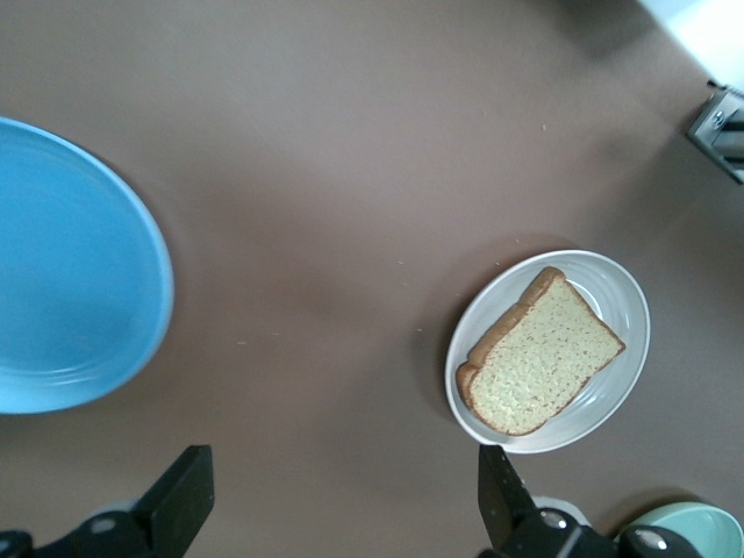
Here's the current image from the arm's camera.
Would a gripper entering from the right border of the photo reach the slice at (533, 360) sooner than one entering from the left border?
yes

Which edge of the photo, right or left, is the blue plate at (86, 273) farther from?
right

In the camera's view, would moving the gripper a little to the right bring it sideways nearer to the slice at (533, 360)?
yes

